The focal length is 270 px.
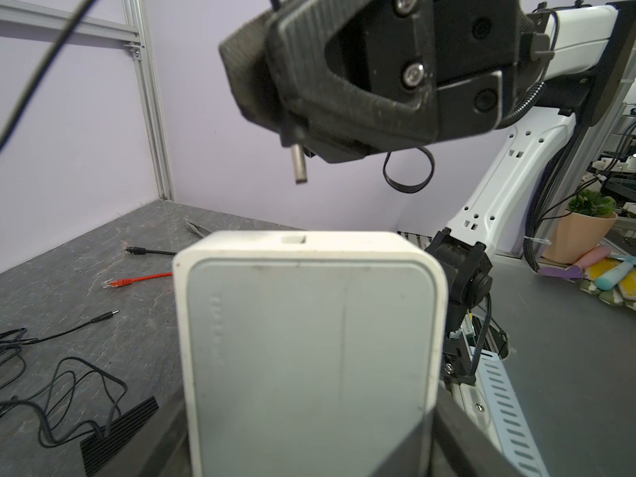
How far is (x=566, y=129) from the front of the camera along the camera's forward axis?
36.2 centimetres

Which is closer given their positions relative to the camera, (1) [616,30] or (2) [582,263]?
(1) [616,30]

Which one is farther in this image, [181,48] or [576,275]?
[181,48]

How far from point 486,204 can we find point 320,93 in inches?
15.14

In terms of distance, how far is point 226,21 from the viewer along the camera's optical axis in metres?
0.615

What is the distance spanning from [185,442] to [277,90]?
0.305 feet

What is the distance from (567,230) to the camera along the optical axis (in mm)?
618

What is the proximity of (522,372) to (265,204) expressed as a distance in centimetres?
64.7

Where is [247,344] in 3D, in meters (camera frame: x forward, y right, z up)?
(0.069, -0.019, -0.026)

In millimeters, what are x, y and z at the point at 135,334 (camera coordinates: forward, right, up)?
(375, -264, -130)

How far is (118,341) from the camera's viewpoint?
363 mm

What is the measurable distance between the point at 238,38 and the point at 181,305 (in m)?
0.061

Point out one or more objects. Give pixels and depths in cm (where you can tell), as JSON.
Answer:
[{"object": "plug", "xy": [299, 165]}, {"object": "switch", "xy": [309, 330], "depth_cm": 7.0}]

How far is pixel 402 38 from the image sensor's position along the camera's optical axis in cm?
9.6

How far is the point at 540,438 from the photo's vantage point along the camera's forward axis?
32.4 cm

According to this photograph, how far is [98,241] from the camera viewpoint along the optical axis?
0.560 m

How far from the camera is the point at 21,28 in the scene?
0.447 metres

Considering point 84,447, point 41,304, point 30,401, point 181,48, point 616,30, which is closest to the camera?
point 84,447
